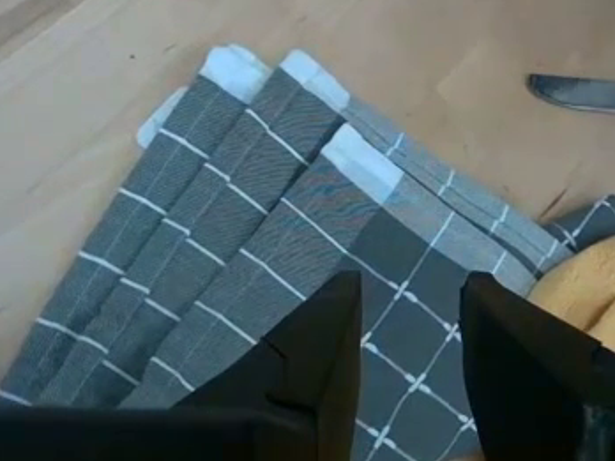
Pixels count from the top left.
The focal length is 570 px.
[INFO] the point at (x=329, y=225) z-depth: 0.28 m
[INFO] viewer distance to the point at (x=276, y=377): 0.07 m
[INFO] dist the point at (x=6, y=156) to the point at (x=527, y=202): 0.26 m
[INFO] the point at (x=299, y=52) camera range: 0.28 m
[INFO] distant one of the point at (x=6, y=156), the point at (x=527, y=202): the point at (x=527, y=202)
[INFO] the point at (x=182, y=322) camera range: 0.25 m
